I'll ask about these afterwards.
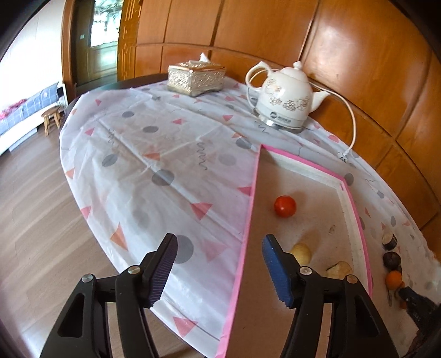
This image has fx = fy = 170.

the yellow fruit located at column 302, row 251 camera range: 15.7 centimeters
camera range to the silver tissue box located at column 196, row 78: 41.2 centimeters
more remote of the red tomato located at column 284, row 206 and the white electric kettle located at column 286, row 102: The white electric kettle
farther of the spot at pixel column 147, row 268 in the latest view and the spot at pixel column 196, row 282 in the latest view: The spot at pixel column 196, row 282 in the latest view
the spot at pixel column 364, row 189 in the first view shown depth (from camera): 30.1 centimeters
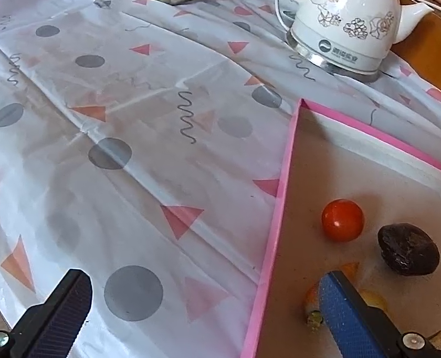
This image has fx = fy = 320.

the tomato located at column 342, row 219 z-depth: 19.4 centimeters
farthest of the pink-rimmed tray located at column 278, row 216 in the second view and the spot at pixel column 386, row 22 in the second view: The spot at pixel column 386, row 22 in the second view
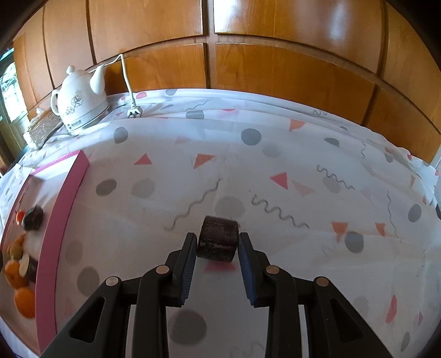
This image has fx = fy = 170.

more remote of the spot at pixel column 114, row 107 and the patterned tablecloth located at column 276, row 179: The spot at pixel column 114, row 107
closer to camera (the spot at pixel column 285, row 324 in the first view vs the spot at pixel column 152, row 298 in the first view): The spot at pixel column 152, row 298 in the first view
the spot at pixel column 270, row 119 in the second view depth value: 29.2 centimeters
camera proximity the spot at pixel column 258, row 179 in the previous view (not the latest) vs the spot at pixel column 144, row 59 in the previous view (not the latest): The spot at pixel column 258, row 179 in the previous view (not the latest)
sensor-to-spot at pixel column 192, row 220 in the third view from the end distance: 18.5 centimeters
